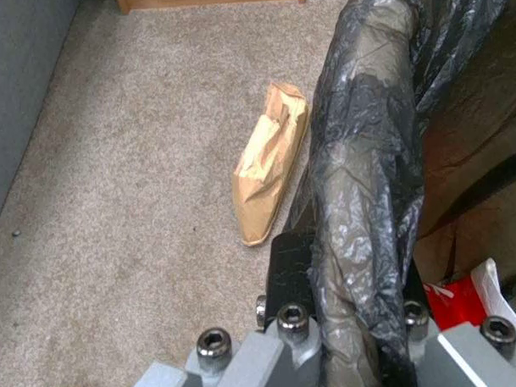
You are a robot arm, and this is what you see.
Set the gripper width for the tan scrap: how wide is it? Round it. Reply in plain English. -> Just about 7 cm.
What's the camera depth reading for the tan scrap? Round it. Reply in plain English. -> 55 cm or so.
